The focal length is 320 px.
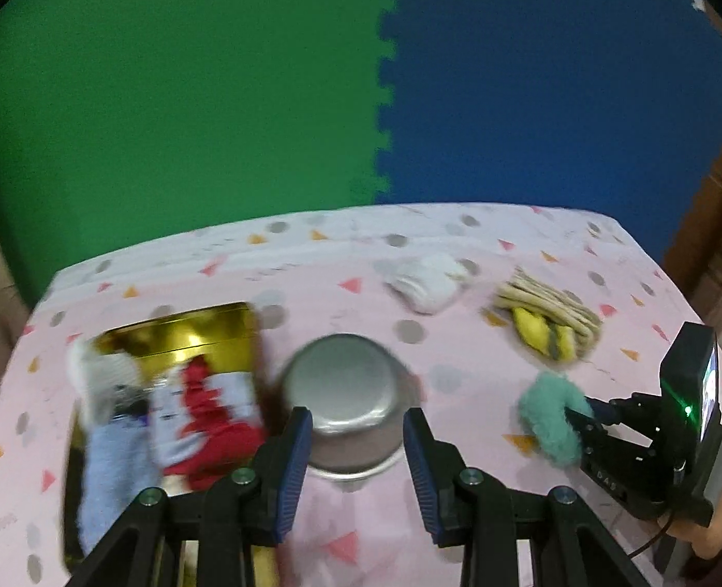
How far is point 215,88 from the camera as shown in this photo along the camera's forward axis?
1.122 feet

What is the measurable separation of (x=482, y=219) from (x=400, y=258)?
188mm

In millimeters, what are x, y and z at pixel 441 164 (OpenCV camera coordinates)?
(131, -214, 482)

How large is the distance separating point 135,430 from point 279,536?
17.7 centimetres

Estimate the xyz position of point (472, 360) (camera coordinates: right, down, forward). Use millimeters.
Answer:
(107, 62, 284)

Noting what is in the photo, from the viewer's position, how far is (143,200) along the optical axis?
1.354ft

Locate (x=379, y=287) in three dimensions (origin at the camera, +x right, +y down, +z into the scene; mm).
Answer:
(21, -7, 358)

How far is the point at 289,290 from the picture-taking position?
0.353 meters

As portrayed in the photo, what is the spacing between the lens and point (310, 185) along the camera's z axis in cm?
47.0

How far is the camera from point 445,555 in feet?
0.510

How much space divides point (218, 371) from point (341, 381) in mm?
128

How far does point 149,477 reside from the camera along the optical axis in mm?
154

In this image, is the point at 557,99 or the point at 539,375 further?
the point at 557,99

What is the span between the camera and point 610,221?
0.550 meters

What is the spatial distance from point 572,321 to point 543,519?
0.251 m

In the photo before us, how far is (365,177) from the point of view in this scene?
48.3 centimetres

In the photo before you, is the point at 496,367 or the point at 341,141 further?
the point at 341,141

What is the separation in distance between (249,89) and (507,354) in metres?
0.462

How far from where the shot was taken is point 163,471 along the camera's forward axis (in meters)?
0.142

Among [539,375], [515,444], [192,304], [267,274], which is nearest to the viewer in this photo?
[515,444]

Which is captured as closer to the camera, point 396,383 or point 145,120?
point 396,383

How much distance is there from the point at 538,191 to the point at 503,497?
2.015 ft

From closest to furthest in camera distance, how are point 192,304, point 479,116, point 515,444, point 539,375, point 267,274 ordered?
point 515,444 < point 539,375 < point 192,304 < point 267,274 < point 479,116
